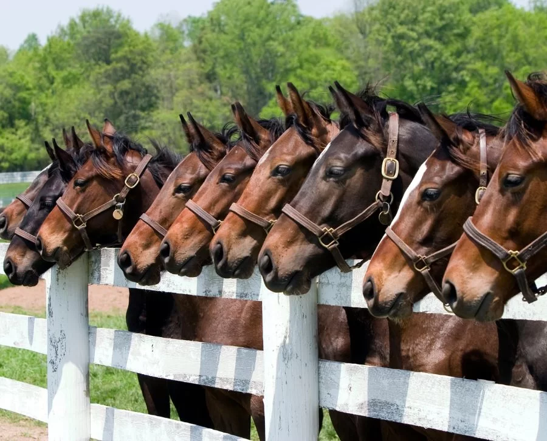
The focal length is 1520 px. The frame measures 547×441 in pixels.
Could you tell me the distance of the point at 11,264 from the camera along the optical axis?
12.0m

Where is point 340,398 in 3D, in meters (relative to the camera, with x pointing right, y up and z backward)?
(0.31, -0.83, -7.09)

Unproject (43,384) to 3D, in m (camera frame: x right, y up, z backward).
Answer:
(-2.64, -1.88, -17.48)

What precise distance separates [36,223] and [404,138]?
480 cm

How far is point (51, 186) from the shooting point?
41.2 ft

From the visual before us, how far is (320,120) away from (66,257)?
250 cm

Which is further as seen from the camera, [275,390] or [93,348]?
[93,348]

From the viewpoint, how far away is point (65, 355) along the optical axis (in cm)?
999

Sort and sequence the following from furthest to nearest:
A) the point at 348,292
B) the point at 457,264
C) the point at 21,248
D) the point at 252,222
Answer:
the point at 21,248, the point at 252,222, the point at 348,292, the point at 457,264

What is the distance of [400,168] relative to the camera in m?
8.20

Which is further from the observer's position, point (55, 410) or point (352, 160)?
point (55, 410)

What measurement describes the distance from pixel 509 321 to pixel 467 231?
1320 millimetres

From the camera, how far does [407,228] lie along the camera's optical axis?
7.02 meters

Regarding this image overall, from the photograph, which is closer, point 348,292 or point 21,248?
point 348,292

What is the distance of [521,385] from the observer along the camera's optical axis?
725cm

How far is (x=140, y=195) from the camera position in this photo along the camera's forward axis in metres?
12.0

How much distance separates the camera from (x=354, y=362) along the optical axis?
9375mm

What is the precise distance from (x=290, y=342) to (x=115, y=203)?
15.1ft

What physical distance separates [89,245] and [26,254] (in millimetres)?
1131

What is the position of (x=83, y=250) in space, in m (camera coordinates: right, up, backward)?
(-1.36, -0.22, -10.91)

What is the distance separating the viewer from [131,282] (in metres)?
9.72

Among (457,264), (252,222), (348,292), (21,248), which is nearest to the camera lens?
(457,264)

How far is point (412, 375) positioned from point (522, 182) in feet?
3.15
